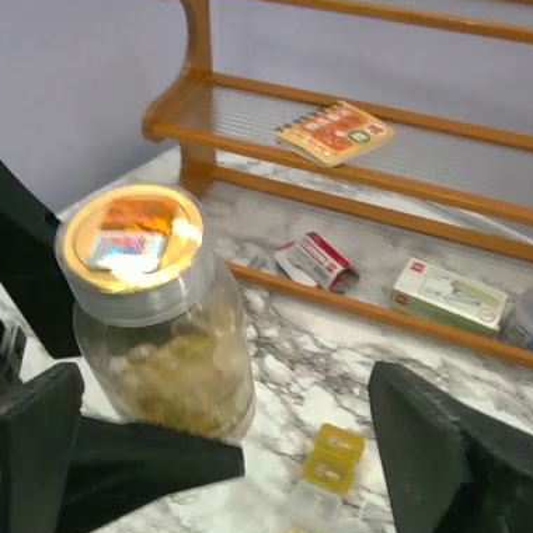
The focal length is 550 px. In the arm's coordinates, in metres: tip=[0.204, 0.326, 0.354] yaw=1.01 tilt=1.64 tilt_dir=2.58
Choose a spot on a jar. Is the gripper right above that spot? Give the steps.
Jar: pixel (157, 316)
Spot straight below the gripper: (228, 451)
Gap right in the image ≈ -0.017 m
Gap up in the image ≈ 0.004 m
Image right, in the arm's axes = (cos(yaw), sin(yaw)) = (cos(1.01), sin(1.01)) = (0.532, 0.847)
Image up, in the arm's axes = (-sin(yaw), cos(yaw)) = (-0.847, 0.532)
Move = gap right * image right + gap up * image up = -0.017 * (0.532, 0.847) + 0.004 * (-0.847, 0.532) = (-0.012, -0.012) m
New position = tip + move = (0.204, 0.326) + (-0.012, -0.012) = (0.192, 0.314) m
Distance to move = sqrt((-0.012)^2 + (-0.012)^2) = 0.017 m
Lined up (within 0.02 m)? 0.017 < 0.02, so yes
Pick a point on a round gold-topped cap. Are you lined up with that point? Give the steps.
Round gold-topped cap: pixel (136, 236)
Spot straight below the gripper: (228, 451)
Gap right in the image ≈ -0.022 m
Gap up in the image ≈ 0.019 m
Image right, in the arm's axes = (cos(yaw), sin(yaw)) = (cos(1.01), sin(1.01)) = (0.532, 0.847)
Image up, in the arm's axes = (-sin(yaw), cos(yaw)) = (-0.847, 0.532)
Move = gap right * image right + gap up * image up = -0.022 * (0.532, 0.847) + 0.019 * (-0.847, 0.532) = (-0.028, -0.009) m
New position = tip + move = (0.204, 0.326) + (-0.028, -0.009) = (0.176, 0.317) m
Distance to move = sqrt((-0.028)^2 + (-0.009)^2) = 0.029 m
Lined up (within 0.02 m)? 0.029 >= 0.02, so no
